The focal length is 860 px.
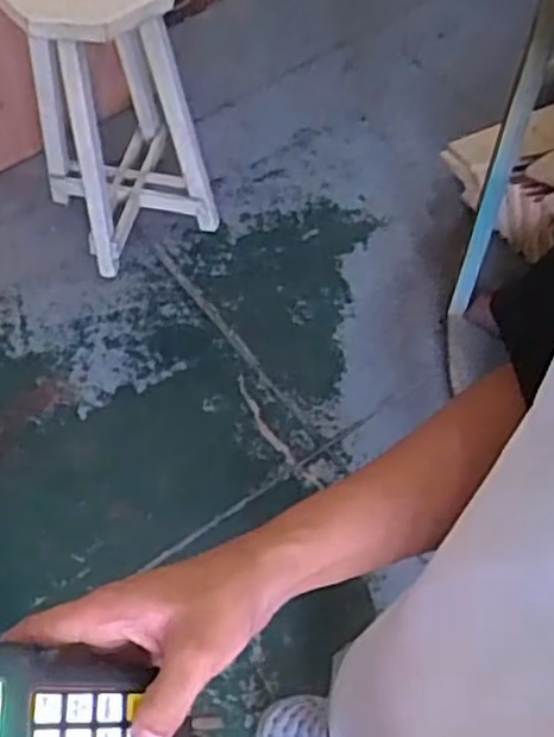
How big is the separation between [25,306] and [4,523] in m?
0.498

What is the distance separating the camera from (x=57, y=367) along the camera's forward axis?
180.5cm

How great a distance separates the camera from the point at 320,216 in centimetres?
204.8

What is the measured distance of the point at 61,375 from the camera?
5.892ft

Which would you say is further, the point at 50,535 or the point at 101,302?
the point at 101,302

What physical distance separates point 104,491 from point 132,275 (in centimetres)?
51.8

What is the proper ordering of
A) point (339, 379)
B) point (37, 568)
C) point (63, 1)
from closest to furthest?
point (63, 1) < point (37, 568) < point (339, 379)

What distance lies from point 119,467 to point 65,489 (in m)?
0.113

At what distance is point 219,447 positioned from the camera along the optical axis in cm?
171.9

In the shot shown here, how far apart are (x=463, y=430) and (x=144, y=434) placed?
4.247ft

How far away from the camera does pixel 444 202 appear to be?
207.7cm

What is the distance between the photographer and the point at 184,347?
1.839 metres

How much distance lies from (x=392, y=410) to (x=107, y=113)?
994mm

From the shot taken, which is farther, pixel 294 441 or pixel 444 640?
pixel 294 441

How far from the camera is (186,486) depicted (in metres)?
1.668

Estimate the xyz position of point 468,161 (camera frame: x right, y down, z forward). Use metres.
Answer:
(0.418, -0.451, 1.940)

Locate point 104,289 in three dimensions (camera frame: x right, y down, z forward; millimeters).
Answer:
(-386, -176, 1918)

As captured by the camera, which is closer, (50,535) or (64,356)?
(50,535)

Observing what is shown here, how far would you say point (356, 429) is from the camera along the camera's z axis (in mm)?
1742

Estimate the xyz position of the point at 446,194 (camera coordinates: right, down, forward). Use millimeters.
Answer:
(399, -410, 2094)

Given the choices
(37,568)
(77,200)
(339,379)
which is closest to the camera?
(37,568)

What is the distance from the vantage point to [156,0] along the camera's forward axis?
1.474 meters

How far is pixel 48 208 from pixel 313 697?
1296mm
